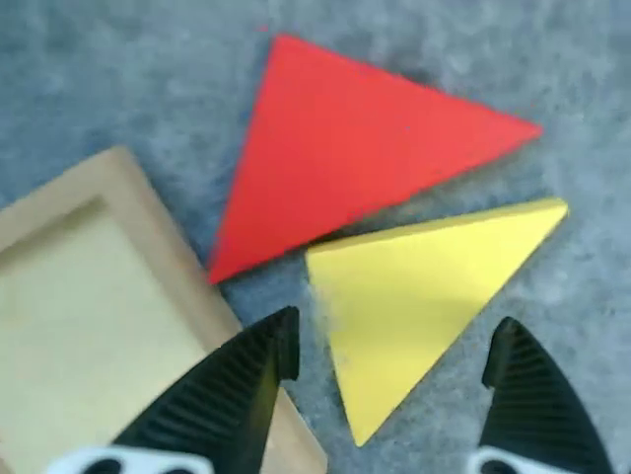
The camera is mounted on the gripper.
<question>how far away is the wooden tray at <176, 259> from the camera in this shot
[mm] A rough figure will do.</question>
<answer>It's roughly 124 mm from the lens.</answer>
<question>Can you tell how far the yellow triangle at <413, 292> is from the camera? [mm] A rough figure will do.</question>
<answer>121 mm, roughly.</answer>
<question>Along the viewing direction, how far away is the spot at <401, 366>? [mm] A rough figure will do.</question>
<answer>About 129 mm from the camera.</answer>
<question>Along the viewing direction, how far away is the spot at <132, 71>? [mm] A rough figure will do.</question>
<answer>That's 118 mm.</answer>
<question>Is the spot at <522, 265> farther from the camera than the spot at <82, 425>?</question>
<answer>No</answer>
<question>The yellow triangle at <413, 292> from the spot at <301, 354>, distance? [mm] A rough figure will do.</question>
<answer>It comes to 44 mm.</answer>
